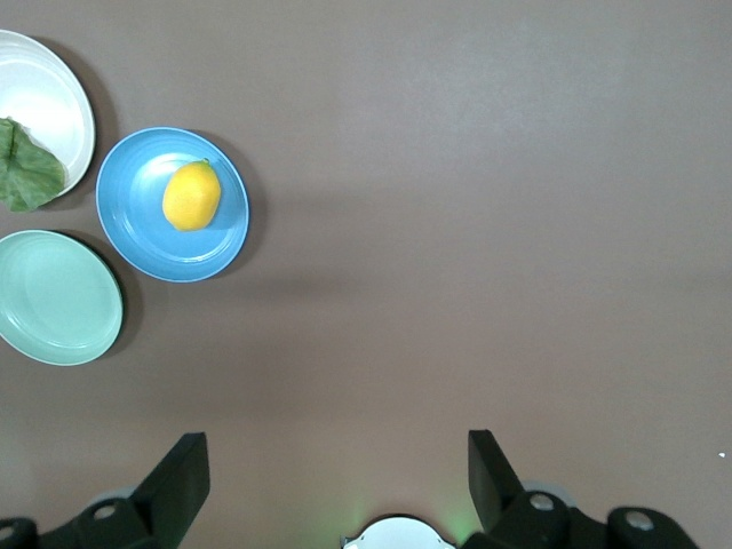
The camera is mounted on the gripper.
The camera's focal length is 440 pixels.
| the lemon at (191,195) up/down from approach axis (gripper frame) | up: 0.113 metres |
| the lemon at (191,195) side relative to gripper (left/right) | left |
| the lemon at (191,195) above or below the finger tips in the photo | above |
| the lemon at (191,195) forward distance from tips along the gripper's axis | 0.368 metres |
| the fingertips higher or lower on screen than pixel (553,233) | lower |
